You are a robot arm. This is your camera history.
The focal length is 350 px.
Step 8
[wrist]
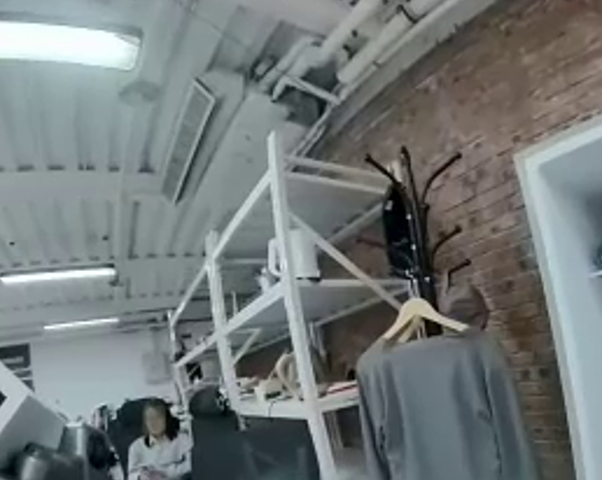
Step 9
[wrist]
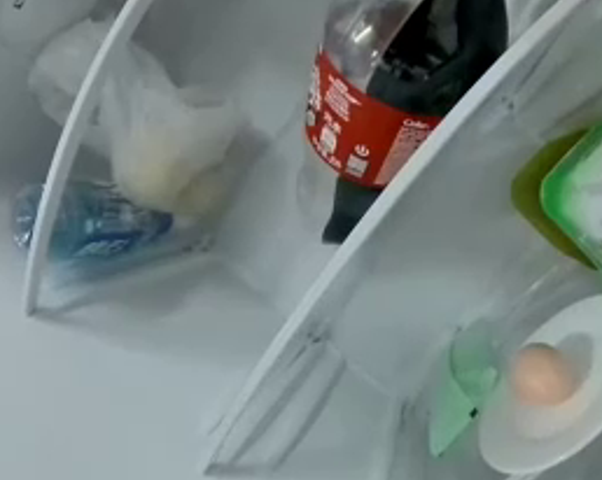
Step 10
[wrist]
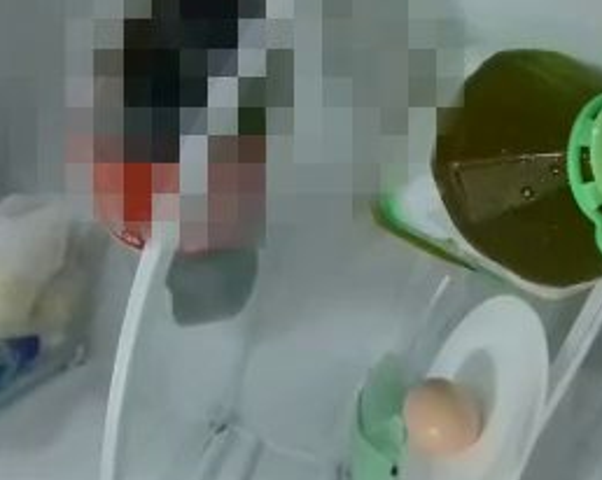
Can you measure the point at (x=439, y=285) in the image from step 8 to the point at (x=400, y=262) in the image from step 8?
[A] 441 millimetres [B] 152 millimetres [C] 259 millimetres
[B] 152 millimetres
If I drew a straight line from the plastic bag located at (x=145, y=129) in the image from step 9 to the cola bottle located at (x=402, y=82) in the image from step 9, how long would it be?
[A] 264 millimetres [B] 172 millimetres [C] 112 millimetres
[A] 264 millimetres
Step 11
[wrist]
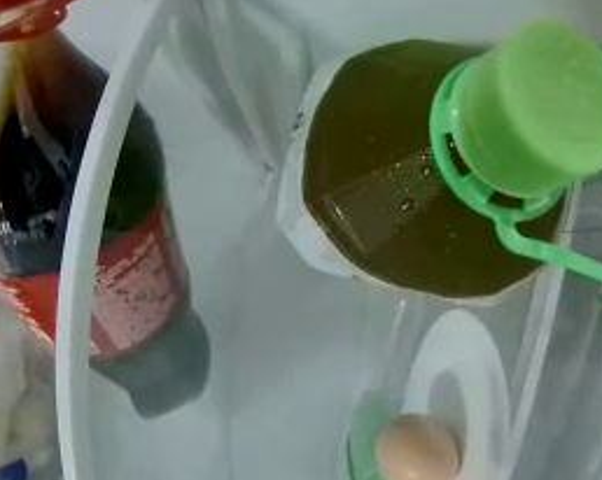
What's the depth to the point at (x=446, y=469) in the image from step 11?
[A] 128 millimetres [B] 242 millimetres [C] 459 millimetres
[A] 128 millimetres
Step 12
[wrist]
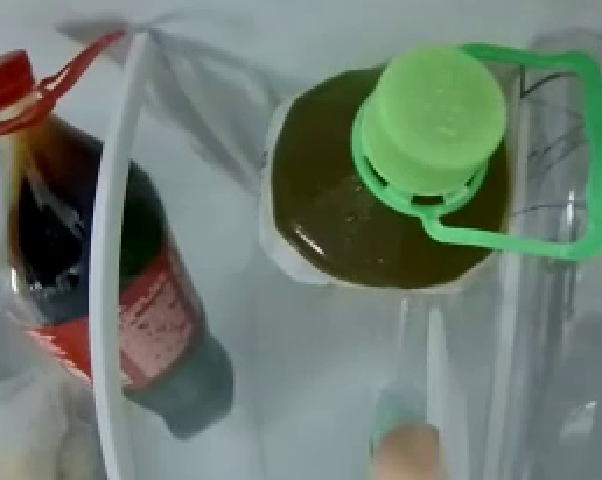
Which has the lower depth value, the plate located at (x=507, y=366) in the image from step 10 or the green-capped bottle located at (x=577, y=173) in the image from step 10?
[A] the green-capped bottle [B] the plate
[A] the green-capped bottle
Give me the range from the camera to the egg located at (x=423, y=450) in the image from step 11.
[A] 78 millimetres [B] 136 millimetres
[B] 136 millimetres
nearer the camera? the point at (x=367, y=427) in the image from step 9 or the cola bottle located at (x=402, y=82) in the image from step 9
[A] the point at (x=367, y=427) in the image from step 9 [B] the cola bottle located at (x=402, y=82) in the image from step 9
[B] the cola bottle located at (x=402, y=82) in the image from step 9
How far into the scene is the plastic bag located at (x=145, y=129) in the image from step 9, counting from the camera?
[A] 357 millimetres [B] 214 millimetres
[A] 357 millimetres
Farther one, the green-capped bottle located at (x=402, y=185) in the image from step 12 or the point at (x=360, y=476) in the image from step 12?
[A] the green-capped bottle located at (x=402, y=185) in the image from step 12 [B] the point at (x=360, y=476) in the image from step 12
[B] the point at (x=360, y=476) in the image from step 12
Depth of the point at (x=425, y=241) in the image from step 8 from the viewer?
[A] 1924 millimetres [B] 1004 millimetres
[B] 1004 millimetres
